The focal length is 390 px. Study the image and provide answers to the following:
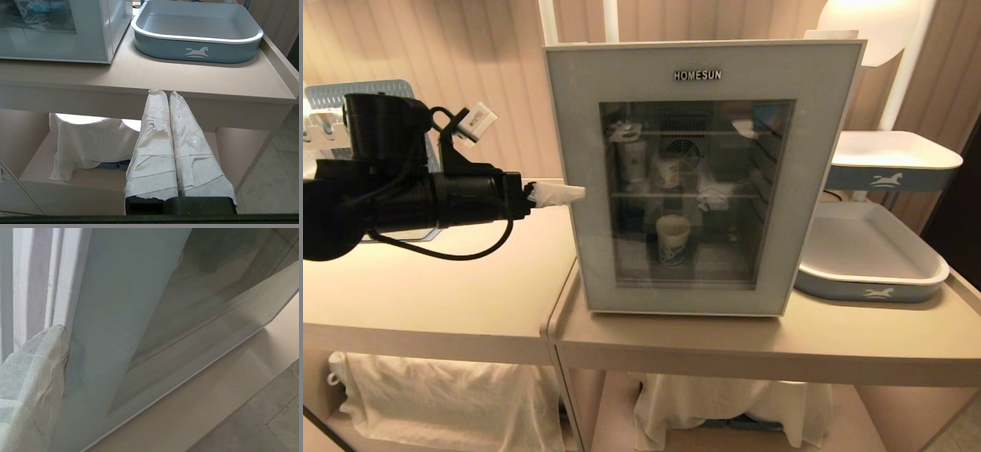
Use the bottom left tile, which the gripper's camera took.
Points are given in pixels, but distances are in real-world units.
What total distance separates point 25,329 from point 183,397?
301mm

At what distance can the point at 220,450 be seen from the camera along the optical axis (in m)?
1.466

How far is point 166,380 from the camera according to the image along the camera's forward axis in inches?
15.53

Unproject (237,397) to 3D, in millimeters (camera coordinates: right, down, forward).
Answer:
(116, 75, 497)

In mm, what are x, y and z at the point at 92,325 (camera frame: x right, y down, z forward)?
(-27, -7, 192)

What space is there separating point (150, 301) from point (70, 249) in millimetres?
83

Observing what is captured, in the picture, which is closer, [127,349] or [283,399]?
[127,349]

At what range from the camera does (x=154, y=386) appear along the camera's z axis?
384 mm

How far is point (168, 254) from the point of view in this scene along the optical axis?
0.190m

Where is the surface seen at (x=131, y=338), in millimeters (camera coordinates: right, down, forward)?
(-11, -1, 240)

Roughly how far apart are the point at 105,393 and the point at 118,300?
0.117m

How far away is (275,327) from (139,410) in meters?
0.287

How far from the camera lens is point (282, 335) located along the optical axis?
1.937 ft

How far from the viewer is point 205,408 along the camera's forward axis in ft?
1.550

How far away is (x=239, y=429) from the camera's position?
1537 millimetres

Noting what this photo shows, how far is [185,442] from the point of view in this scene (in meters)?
0.438

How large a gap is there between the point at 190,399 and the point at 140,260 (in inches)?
12.67

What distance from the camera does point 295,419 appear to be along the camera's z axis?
166.6 centimetres

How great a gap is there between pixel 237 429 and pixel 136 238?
1478 millimetres
